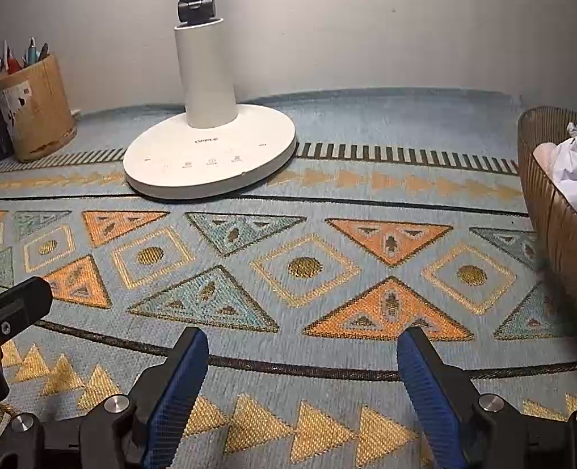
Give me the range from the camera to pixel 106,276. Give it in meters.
0.204 m
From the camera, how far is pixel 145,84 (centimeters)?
37.8 cm
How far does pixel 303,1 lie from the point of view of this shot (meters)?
0.296 m
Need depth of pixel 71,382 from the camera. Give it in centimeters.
14.7 cm
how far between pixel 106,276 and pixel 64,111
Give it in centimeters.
29.9 cm
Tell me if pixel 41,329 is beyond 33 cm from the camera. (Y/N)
N
